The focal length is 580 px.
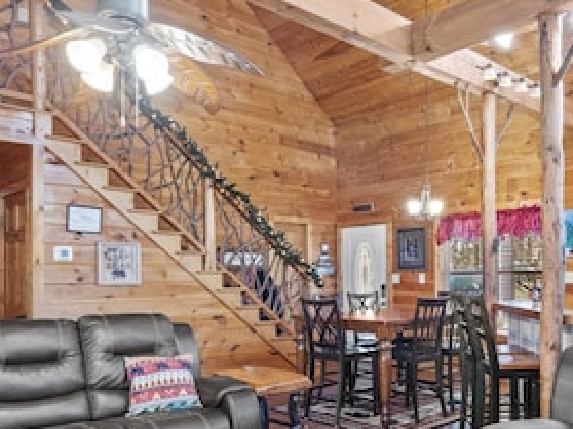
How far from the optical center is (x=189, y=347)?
3.95m

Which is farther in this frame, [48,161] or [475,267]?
[475,267]

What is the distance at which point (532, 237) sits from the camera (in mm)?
6926

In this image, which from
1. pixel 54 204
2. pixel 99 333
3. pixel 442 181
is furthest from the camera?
pixel 442 181

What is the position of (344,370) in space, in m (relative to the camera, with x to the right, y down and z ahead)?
(0.54, 1.41, 5.06)

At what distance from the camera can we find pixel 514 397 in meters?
3.82

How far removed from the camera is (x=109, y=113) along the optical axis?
7.04 meters

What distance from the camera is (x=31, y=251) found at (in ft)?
17.0

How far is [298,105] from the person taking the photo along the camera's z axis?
365 inches

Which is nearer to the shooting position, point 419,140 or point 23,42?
point 23,42

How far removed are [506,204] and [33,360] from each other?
18.5 ft

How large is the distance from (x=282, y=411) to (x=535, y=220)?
3.81 m

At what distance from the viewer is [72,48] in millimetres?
3166

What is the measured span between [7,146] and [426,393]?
477 centimetres

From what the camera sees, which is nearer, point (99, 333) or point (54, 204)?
point (99, 333)

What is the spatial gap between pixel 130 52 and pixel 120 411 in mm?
2058

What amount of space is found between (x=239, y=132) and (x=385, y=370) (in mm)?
4587

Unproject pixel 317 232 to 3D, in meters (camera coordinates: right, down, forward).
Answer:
(0.55, 0.33, 9.27)

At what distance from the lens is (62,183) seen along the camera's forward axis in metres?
5.40

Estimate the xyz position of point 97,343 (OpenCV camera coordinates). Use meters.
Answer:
(-1.15, 0.83, 3.71)

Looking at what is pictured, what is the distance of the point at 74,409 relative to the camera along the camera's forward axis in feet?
11.3

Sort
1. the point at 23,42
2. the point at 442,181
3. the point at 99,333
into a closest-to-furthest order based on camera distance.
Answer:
1. the point at 99,333
2. the point at 23,42
3. the point at 442,181

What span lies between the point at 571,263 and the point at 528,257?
2.08 feet
